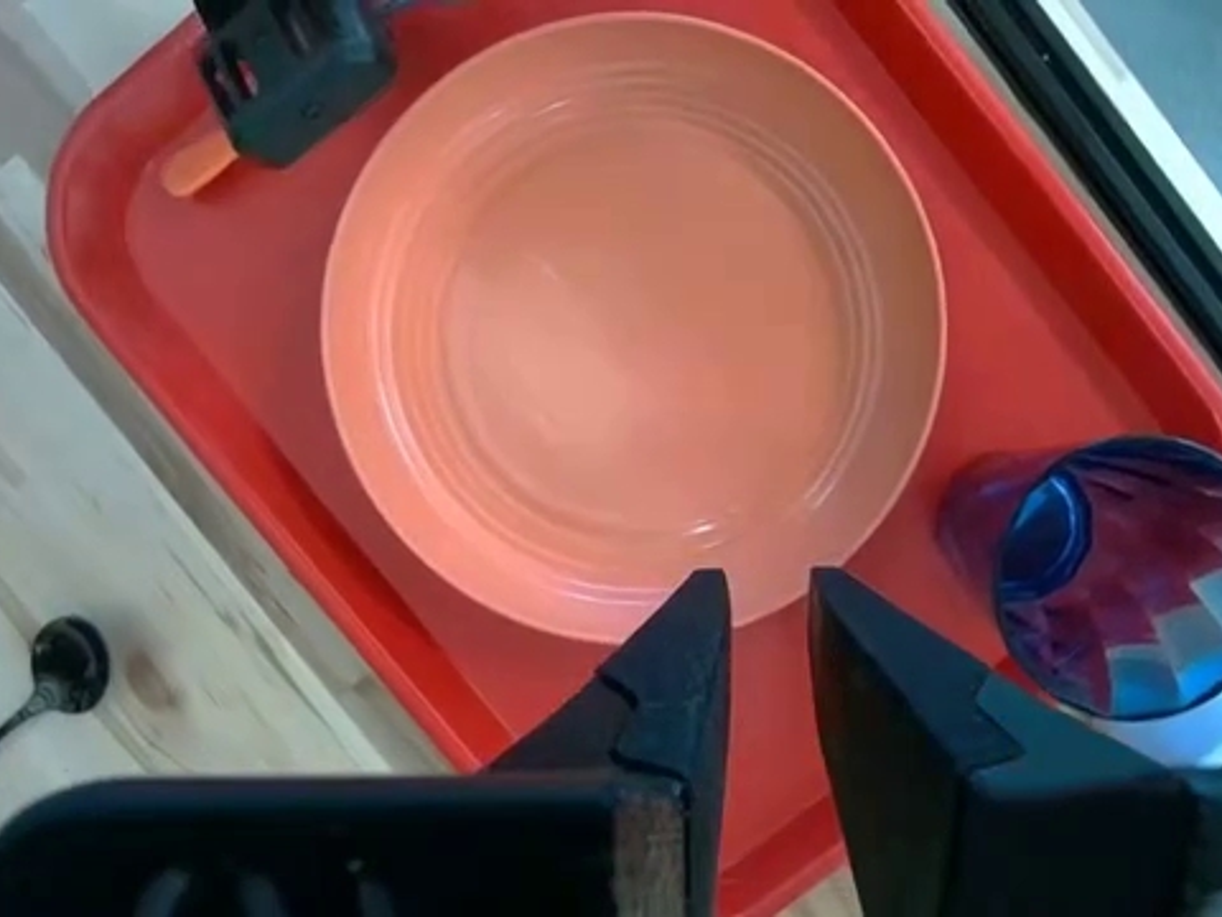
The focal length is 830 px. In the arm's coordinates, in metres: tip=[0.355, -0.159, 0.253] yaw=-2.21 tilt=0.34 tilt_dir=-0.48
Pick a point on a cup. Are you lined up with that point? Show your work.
Cup: pixel (1108, 536)
Spot straight below the gripper: (755, 487)
Error right in the picture: about 0.149 m
Error up in the picture: about -0.020 m
Picture right, in the arm's axes = (cos(yaw), sin(yaw)) = (cos(-2.21), sin(-2.21)) = (-0.597, -0.803)
Picture up, in the arm's axes = (-sin(yaw), cos(yaw)) = (0.803, -0.597)
Move = error right * picture right + error up * picture up = 0.149 * (-0.597, -0.803) + (-0.020) * (0.803, -0.597) = (-0.105, -0.108) m
Target = tip + move = (0.355, -0.159) + (-0.105, -0.108) = (0.250, -0.267) m
Length of the move = sqrt((-0.105)^2 + (-0.108)^2) = 0.151 m
Lined up (within 0.02 m)? 0.151 >= 0.02, so no
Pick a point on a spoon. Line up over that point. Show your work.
Spoon: pixel (67, 645)
Spot straight below the gripper: (755, 487)
Error right in the picture: about -0.301 m
Error up in the picture: about -0.072 m
Picture right, in the arm's axes = (cos(yaw), sin(yaw)) = (cos(-2.21), sin(-2.21)) = (-0.597, -0.803)
Picture up, in the arm's axes = (-sin(yaw), cos(yaw)) = (0.803, -0.597)
Move = error right * picture right + error up * picture up = -0.301 * (-0.597, -0.803) + (-0.072) * (0.803, -0.597) = (0.122, 0.285) m
Target = tip + move = (0.355, -0.159) + (0.122, 0.285) = (0.477, 0.126) m
Length of the move = sqrt(0.122^2 + 0.285^2) = 0.310 m
Already lined up (within 0.02 m)? 0.310 >= 0.02, so no
